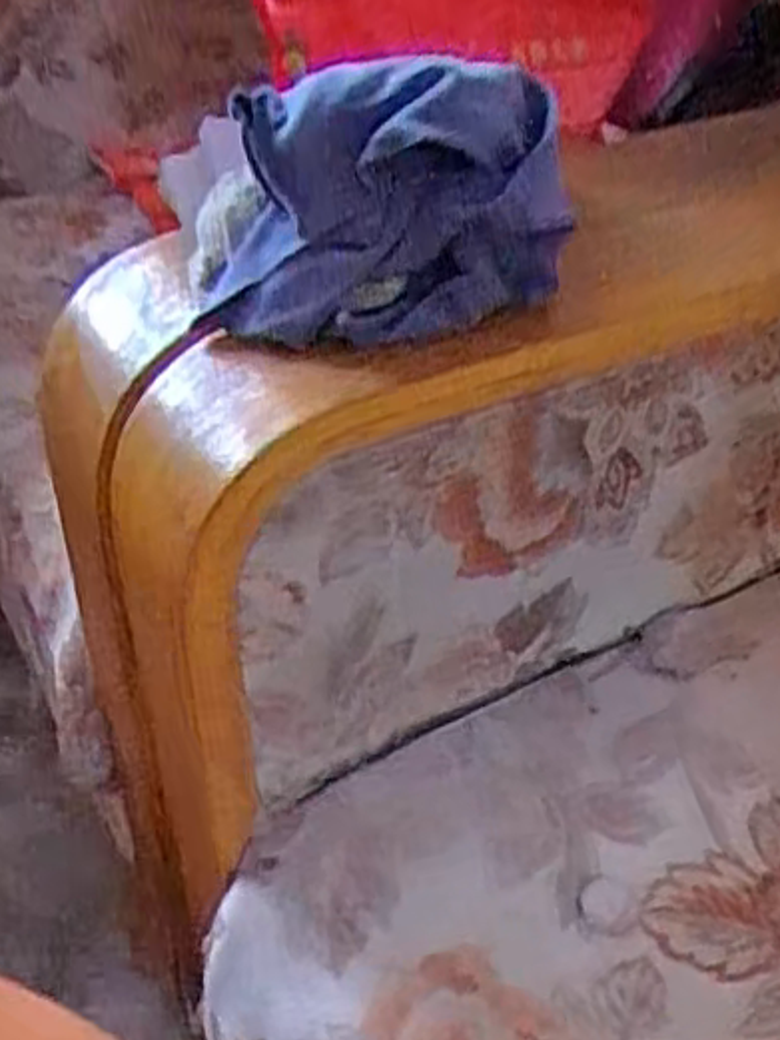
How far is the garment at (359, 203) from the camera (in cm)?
45.5
